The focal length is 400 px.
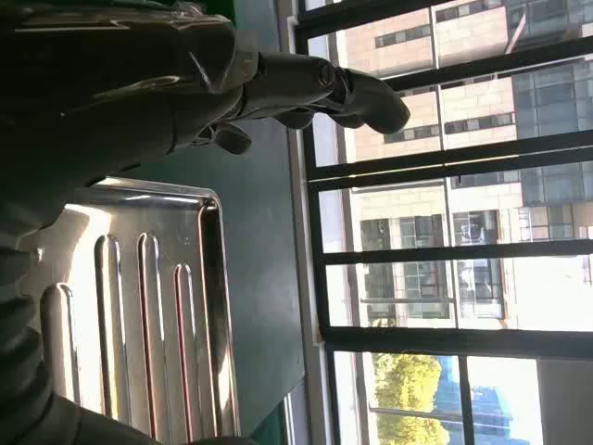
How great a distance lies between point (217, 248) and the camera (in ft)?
1.288

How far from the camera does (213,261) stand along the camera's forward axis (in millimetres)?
391

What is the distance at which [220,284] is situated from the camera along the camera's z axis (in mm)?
391

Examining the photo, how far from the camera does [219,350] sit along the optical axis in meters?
0.392

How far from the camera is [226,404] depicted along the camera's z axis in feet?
1.290
